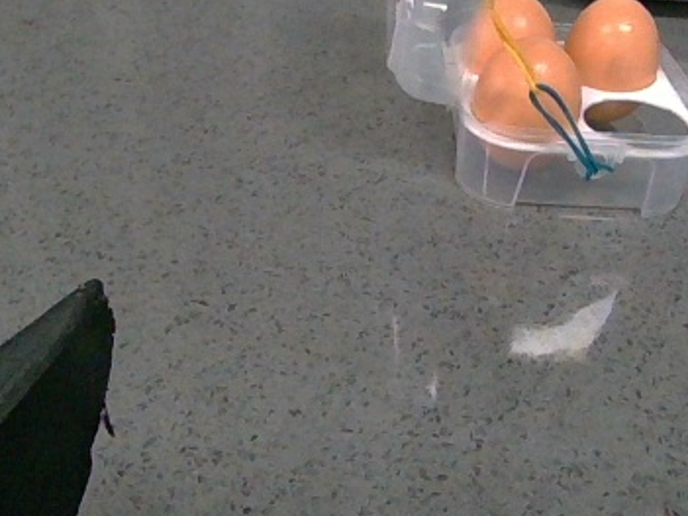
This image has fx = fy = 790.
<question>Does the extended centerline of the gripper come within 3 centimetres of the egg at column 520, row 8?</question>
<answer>No</answer>
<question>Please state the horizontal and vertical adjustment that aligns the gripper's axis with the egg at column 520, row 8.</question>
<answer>2.4 inches right; 1.9 inches down</answer>
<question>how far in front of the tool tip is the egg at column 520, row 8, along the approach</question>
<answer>Approx. 9.6 inches</answer>
